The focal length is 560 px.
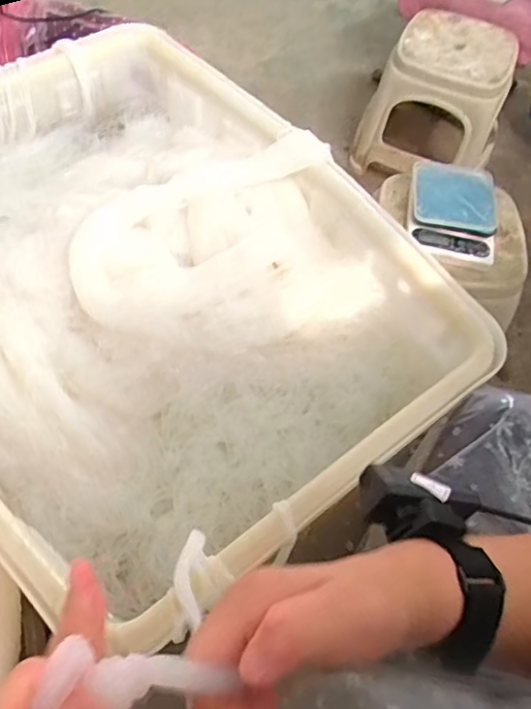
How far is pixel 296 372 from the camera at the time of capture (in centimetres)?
61.8

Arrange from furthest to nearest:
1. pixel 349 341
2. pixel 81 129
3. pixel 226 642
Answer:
pixel 81 129, pixel 349 341, pixel 226 642

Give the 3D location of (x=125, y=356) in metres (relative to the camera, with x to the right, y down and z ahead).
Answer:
(-0.152, 0.002, 0.605)

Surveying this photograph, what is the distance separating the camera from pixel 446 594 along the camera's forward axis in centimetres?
29.0

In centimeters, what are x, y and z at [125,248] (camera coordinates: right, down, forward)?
(-16.1, -12.1, 64.2)

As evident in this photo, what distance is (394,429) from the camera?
20.65 inches

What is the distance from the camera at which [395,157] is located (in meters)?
1.216

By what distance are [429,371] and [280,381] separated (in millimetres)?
173

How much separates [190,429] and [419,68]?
0.899 metres

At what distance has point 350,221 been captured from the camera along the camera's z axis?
67.5 centimetres

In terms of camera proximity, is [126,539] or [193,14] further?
[193,14]

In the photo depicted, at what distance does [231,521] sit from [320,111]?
1166 mm

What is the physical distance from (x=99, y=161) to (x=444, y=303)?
48.9cm

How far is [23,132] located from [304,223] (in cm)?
41.7

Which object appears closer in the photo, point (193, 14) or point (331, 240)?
point (331, 240)

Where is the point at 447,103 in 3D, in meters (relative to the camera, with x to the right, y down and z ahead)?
(0.365, -0.505, 1.147)

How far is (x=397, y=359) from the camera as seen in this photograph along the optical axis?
0.647 meters

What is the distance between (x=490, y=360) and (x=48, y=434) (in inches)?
17.46

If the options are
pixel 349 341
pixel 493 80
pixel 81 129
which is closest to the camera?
pixel 349 341

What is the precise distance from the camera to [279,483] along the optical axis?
554 mm

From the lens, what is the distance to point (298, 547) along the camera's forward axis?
660 millimetres

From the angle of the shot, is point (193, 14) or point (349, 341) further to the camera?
point (193, 14)

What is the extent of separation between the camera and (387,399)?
2.034 ft
